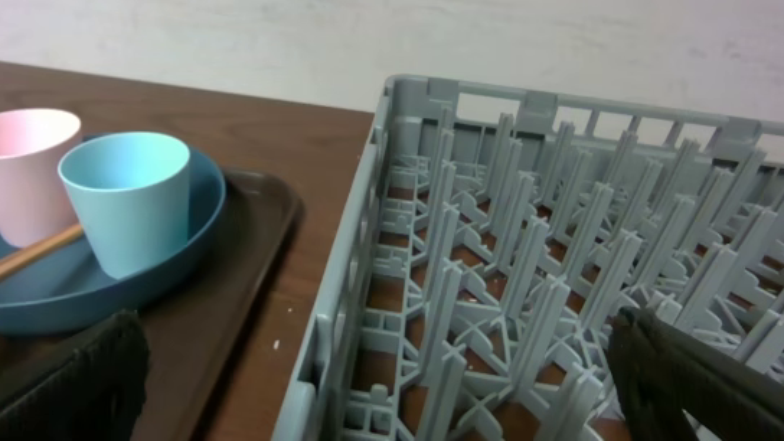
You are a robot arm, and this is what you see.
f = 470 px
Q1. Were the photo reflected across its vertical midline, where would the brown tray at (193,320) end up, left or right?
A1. Right

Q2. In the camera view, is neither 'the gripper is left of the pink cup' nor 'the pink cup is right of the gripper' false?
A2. No

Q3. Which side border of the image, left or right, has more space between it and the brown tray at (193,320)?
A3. Right

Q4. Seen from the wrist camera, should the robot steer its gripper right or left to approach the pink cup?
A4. Left

